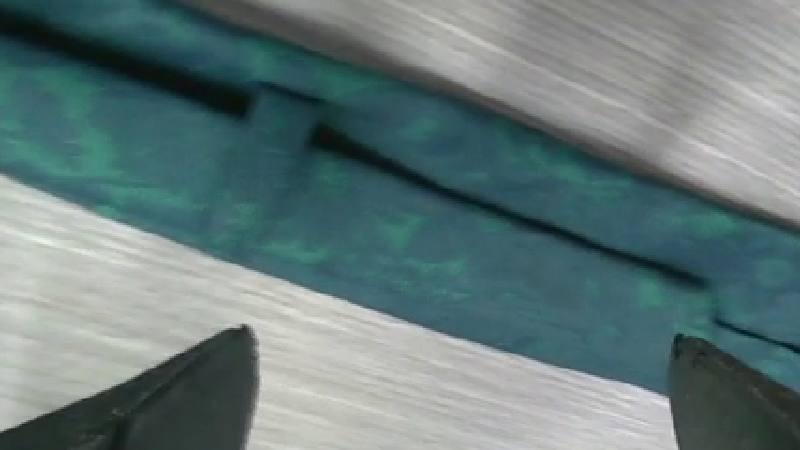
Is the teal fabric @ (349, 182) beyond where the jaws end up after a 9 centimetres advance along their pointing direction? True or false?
false
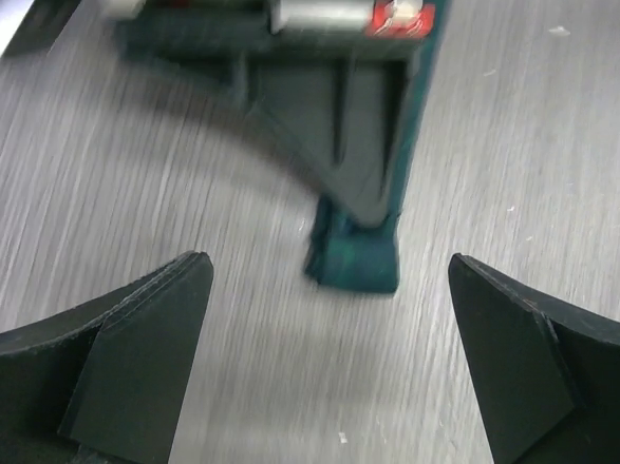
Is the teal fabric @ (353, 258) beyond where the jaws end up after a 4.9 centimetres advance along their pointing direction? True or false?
false
